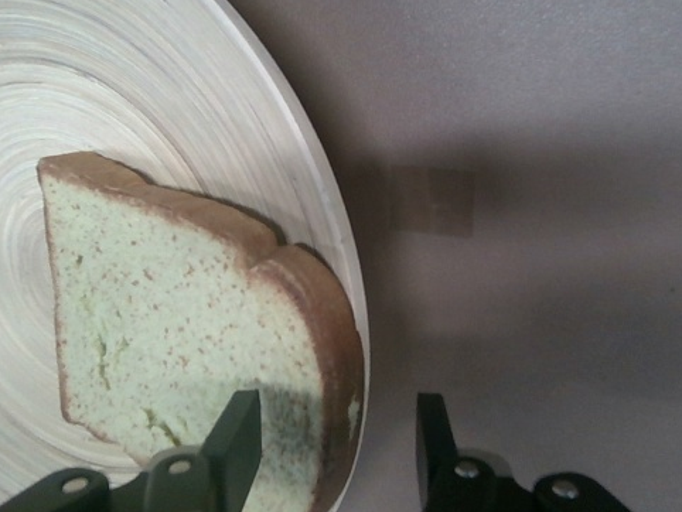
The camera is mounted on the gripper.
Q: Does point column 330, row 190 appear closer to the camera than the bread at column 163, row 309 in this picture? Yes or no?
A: yes
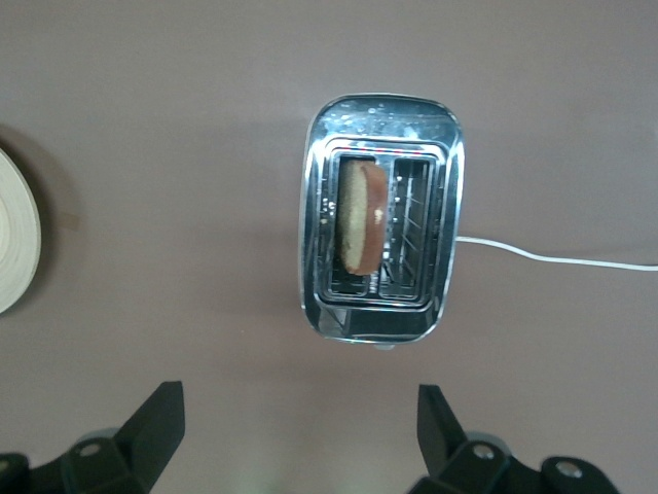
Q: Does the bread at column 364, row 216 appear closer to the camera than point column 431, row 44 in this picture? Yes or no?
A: yes
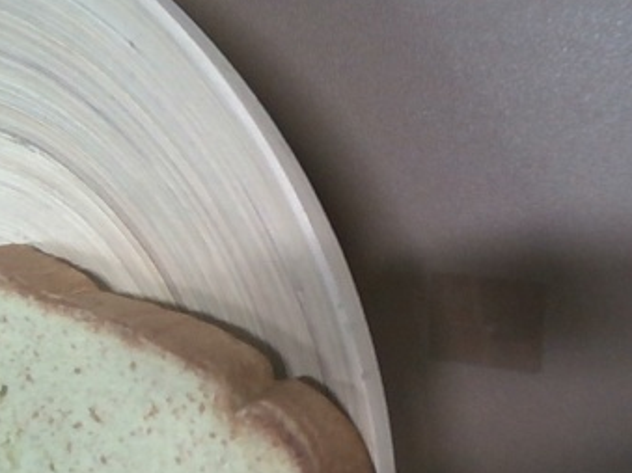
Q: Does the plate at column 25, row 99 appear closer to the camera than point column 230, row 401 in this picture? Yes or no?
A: no
